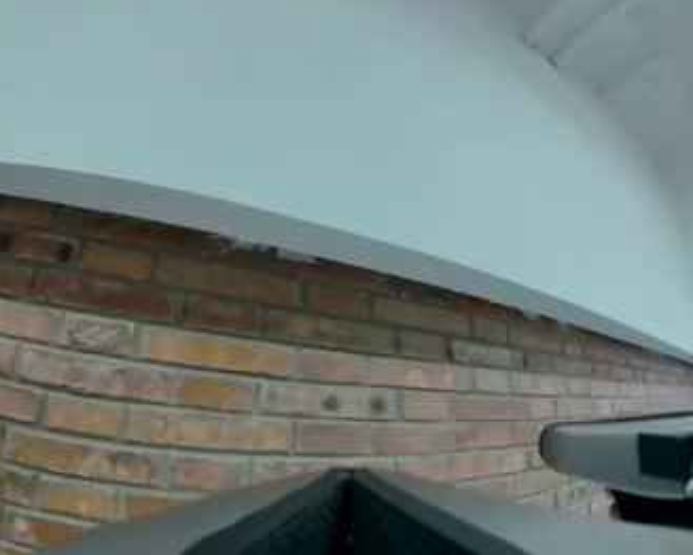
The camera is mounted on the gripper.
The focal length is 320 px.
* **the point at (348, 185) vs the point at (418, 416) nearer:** The point at (348, 185).
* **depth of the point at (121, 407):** 36cm.
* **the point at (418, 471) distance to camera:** 49cm.
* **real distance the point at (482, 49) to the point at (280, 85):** 83cm.
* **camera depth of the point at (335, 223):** 42cm.
